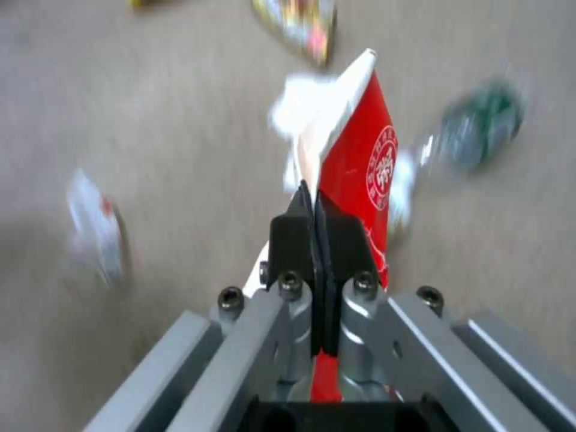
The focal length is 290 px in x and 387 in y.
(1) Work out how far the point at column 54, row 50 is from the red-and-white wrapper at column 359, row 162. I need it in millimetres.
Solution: around 504 mm
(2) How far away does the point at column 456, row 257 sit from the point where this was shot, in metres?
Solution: around 0.238 m
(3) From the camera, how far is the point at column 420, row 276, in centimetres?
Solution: around 23.3 cm
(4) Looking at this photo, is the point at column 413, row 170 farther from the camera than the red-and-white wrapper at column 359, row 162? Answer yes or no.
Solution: yes
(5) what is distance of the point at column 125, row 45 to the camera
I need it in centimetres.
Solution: around 42.9 cm
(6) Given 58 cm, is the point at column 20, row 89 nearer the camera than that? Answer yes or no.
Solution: yes
